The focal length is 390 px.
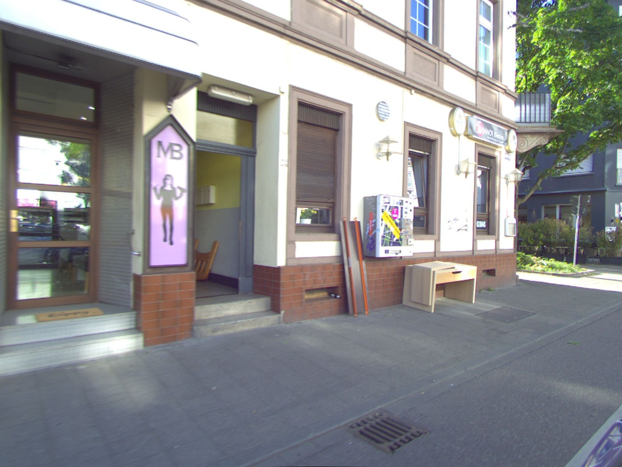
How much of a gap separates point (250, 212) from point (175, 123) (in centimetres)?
187

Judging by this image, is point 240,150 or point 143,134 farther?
point 240,150

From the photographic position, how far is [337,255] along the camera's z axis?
6.39m

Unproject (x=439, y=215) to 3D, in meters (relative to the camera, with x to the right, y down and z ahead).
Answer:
(2.77, -0.38, 8.21)

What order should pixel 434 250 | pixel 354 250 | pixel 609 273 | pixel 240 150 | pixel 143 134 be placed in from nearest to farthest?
pixel 143 134 < pixel 240 150 < pixel 354 250 < pixel 434 250 < pixel 609 273

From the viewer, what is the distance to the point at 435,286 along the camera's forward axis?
8.01m

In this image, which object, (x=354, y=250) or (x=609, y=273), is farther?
(x=609, y=273)

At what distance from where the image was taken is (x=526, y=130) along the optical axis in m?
10.6

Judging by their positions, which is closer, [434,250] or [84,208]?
[84,208]

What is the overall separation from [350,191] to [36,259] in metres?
7.84

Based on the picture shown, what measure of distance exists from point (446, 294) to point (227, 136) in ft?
17.9

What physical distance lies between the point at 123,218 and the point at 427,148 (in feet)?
19.8

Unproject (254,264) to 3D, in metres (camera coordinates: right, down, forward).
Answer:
(-0.89, 0.47, 6.14)

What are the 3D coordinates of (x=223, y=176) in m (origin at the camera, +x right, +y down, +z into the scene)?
(-1.65, -1.04, 7.29)

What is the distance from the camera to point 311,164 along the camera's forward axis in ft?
20.3

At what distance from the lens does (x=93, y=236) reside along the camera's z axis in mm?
5179

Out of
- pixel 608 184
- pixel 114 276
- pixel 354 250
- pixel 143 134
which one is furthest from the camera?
pixel 608 184

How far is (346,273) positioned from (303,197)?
4.54 feet

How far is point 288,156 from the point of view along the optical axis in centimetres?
571

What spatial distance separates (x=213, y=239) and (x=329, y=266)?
2678 mm

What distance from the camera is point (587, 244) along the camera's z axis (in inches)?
790

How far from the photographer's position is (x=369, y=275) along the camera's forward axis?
6.73 meters

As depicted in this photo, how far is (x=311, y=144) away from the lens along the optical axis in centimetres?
625
